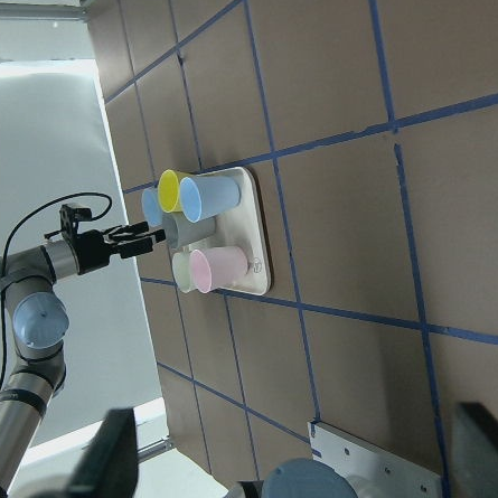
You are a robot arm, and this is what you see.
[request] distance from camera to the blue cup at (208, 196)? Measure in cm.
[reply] 85.7
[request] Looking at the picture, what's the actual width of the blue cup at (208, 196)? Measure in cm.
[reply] 6.9
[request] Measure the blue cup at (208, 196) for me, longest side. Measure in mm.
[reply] 101
